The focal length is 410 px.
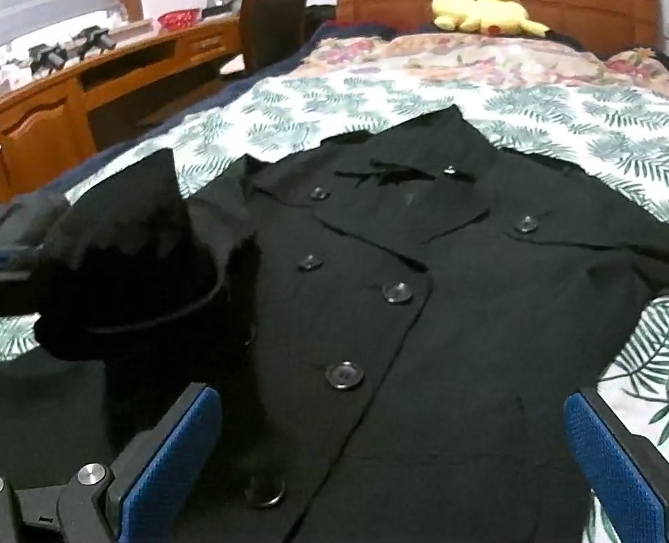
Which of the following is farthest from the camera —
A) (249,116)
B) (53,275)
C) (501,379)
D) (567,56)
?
(567,56)

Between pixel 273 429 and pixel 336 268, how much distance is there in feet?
0.542

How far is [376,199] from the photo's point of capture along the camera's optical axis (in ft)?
1.458

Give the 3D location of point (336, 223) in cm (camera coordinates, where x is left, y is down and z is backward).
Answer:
(-0.1, -4.8, -41.6)

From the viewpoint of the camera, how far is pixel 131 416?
24.1 cm

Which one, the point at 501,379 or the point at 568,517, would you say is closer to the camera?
the point at 568,517

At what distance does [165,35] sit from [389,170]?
1.449m

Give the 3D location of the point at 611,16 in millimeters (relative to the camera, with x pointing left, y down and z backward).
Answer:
(-1103, -1076, -1174)

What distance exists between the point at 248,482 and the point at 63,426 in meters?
0.150

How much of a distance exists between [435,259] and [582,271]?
0.127 m

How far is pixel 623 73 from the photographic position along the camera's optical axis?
1009mm

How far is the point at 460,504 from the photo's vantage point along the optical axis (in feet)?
0.533

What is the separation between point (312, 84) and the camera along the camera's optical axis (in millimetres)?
1039

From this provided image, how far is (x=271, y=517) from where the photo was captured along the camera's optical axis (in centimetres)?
18.0

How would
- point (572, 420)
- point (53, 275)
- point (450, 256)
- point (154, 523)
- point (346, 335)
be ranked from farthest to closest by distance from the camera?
point (450, 256) > point (346, 335) > point (53, 275) > point (572, 420) > point (154, 523)

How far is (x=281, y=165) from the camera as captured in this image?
51.9 centimetres

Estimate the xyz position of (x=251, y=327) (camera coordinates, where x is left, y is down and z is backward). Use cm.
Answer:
(6.4, 4.2, -30.6)

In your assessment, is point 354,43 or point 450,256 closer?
point 450,256

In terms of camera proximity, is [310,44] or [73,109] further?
[310,44]

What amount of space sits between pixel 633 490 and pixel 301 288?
297 millimetres

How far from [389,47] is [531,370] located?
4.780 feet

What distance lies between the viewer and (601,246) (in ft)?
1.003

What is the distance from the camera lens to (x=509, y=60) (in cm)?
112.0
